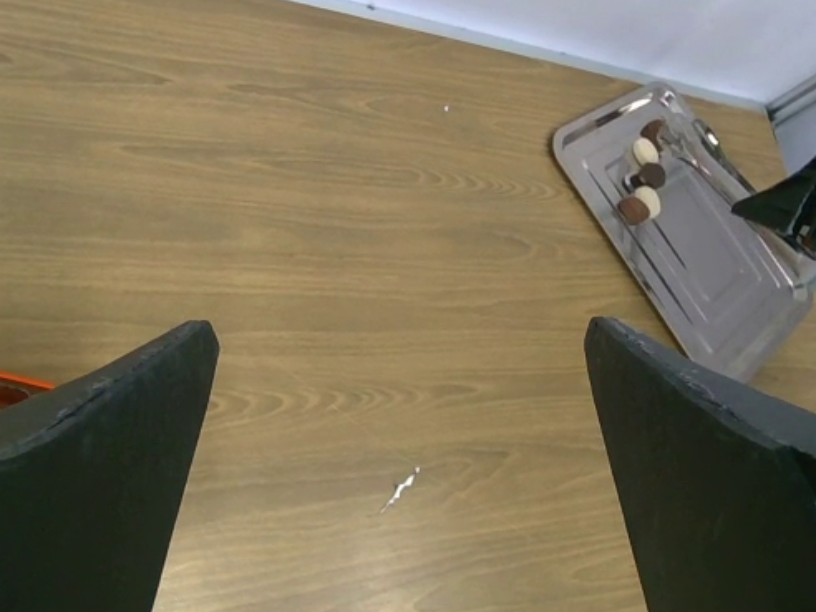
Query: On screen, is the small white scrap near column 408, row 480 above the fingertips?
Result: No.
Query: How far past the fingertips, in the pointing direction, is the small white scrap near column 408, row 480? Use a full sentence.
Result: Along the gripper's pointing direction, the small white scrap near column 408, row 480 lies ahead of the fingertips by 11.5 cm.
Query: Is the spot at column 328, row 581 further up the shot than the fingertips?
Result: No.
